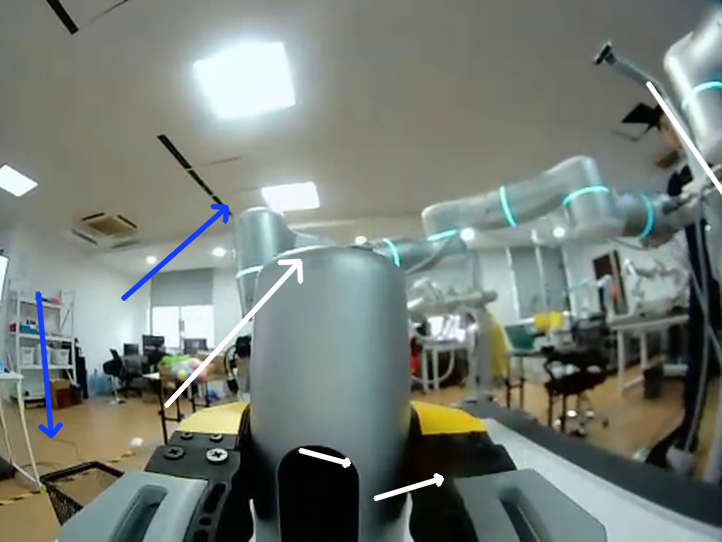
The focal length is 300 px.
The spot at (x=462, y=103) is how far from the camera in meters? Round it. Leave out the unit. 2.1
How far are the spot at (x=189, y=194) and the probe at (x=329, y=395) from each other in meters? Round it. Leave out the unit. 3.5
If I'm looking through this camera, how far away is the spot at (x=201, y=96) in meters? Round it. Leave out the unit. 1.7
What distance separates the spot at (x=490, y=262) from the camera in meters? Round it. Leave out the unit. 5.2
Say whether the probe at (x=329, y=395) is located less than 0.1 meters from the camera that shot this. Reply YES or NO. YES
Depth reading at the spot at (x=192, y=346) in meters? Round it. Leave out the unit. 4.6
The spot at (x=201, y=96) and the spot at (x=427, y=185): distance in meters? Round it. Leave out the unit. 2.6
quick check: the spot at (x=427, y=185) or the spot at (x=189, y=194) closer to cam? spot at (x=189, y=194)
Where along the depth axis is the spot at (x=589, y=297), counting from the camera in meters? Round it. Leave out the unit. 4.0
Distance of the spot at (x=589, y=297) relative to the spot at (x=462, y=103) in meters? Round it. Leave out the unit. 4.0
